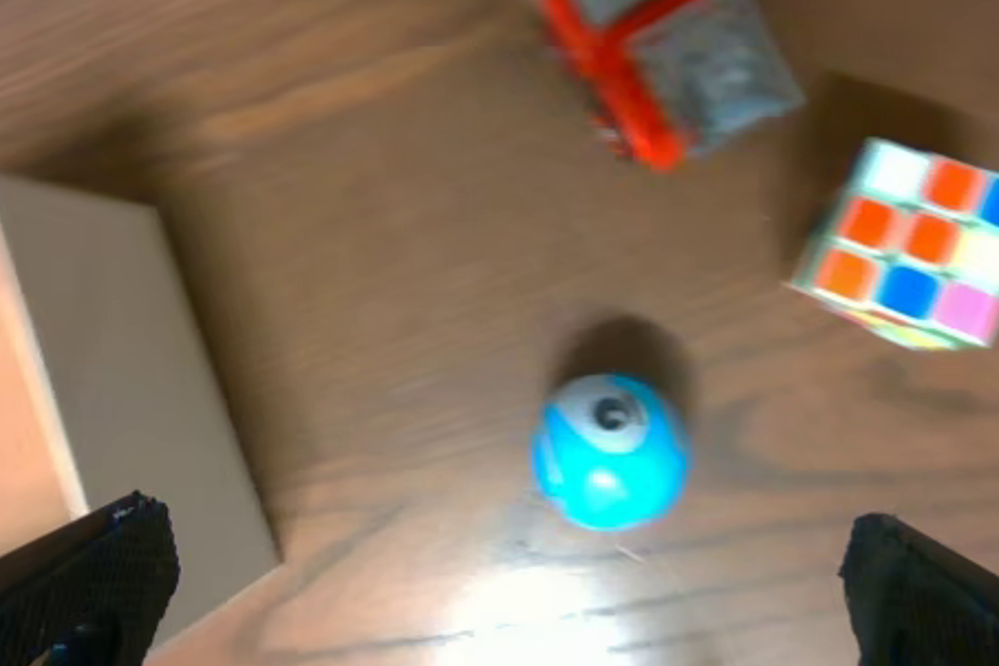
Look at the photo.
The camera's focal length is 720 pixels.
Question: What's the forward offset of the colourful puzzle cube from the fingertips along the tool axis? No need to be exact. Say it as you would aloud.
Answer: Fifteen centimetres.

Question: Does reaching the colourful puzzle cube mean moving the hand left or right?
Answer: Right.

